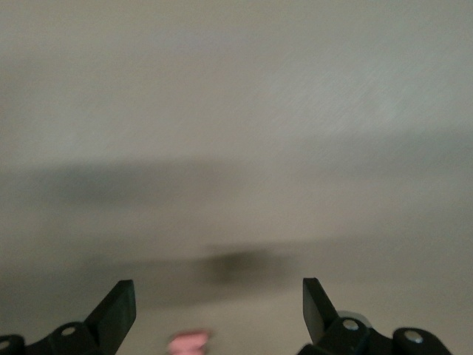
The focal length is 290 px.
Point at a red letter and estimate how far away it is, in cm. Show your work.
Pixel: (188, 342)
Edge pixels: (169, 342), (208, 342)
Size in the image = 208 - 169 = 39 px
True size ≈ 2.8 cm
Distance = focal length * true size / size in the image = 290 * 2.8 / 39 = 20.8 cm
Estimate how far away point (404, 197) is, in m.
0.203
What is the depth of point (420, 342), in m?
0.092
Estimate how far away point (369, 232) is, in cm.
20.6
